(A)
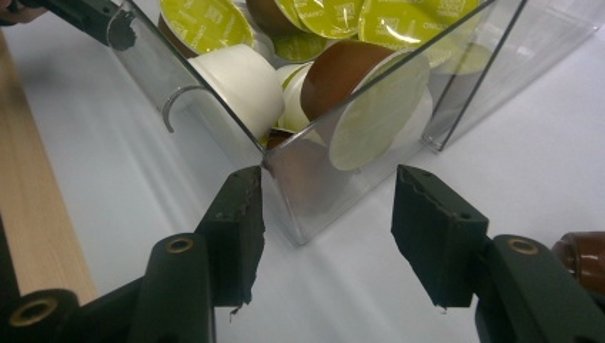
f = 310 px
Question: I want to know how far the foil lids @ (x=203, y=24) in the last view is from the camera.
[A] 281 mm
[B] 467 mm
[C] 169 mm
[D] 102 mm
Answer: [C]

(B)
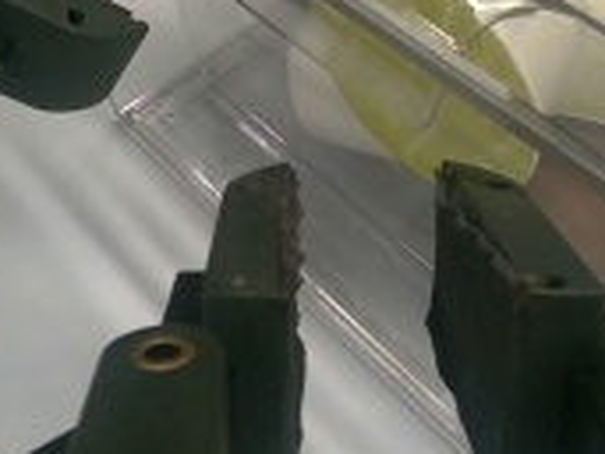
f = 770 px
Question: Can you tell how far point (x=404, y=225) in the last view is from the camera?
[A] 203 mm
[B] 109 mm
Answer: [A]

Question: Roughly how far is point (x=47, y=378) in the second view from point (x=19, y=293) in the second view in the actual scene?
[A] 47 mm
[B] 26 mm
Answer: [B]

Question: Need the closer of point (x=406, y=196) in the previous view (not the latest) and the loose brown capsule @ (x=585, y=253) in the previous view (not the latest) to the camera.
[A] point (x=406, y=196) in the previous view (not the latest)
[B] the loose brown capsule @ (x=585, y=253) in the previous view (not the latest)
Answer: [A]

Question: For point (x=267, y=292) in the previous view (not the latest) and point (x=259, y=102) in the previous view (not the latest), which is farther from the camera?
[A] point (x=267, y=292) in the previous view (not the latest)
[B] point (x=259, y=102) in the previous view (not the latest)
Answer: [A]

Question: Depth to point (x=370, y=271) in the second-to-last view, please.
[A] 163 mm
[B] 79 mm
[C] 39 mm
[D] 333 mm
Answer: [A]

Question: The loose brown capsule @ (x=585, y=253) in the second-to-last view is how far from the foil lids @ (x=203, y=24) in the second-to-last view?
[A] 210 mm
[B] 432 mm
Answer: [A]

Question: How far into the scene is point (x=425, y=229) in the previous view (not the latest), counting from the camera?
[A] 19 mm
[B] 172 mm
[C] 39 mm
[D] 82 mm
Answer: [D]

